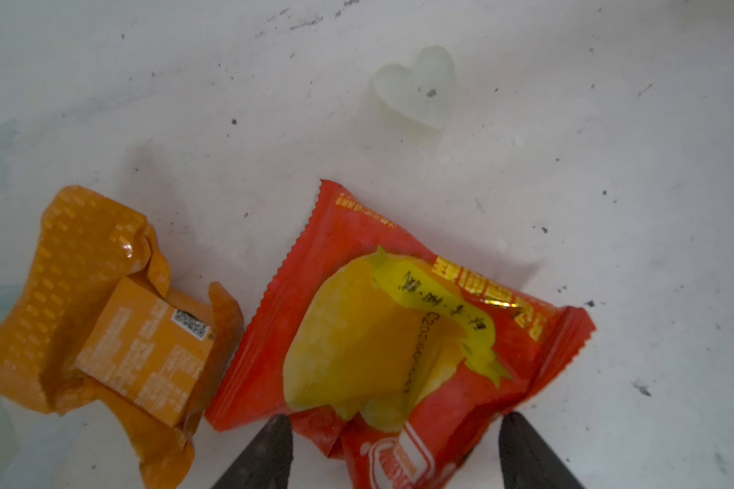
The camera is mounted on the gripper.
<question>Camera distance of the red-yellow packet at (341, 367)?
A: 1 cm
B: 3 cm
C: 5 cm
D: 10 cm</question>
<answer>D</answer>
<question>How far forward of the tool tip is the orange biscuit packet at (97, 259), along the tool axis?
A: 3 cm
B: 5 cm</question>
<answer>A</answer>
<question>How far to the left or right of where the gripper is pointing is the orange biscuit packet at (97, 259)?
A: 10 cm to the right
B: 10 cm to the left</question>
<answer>B</answer>
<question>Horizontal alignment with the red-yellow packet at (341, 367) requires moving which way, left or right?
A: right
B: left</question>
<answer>B</answer>
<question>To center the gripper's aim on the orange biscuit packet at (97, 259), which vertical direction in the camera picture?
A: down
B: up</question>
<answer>B</answer>
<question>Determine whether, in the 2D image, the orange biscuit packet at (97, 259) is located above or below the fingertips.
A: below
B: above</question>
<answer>B</answer>
